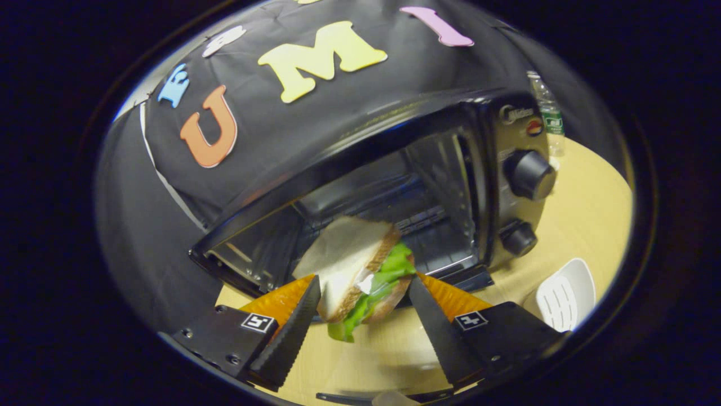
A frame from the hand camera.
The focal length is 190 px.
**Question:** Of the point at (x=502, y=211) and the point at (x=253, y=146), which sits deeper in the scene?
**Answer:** the point at (x=253, y=146)

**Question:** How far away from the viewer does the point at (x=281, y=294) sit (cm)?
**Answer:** roughly 10.0 cm

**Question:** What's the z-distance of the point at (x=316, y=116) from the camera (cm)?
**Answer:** roughly 46.9 cm

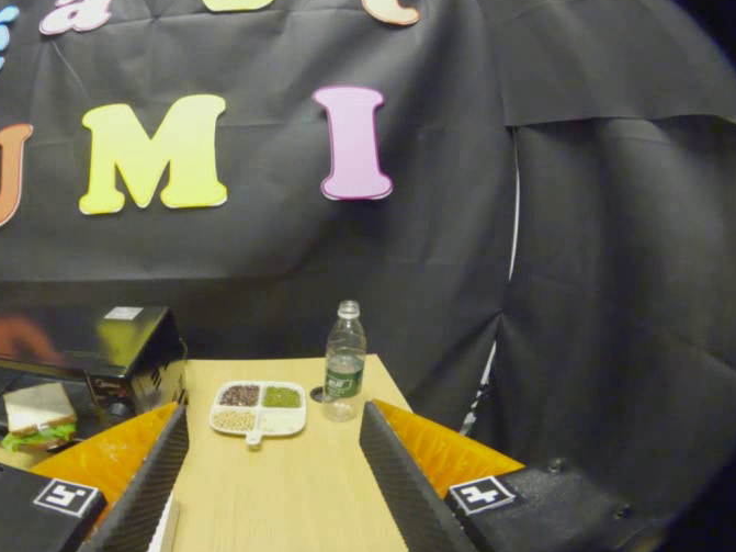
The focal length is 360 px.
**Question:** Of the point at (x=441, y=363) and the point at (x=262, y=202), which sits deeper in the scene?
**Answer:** the point at (x=441, y=363)

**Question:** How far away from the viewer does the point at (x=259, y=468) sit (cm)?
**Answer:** roughly 39.5 cm

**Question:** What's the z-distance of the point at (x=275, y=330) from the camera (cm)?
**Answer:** roughly 72.6 cm

